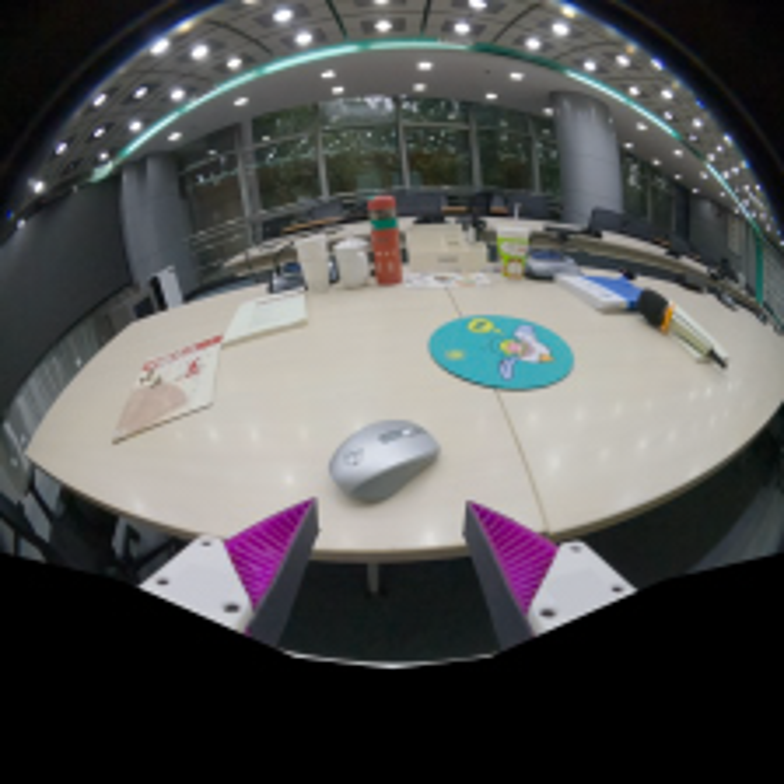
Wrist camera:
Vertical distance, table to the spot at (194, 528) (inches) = 0
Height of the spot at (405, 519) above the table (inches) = 0
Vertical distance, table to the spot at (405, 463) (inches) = 1
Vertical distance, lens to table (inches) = 9
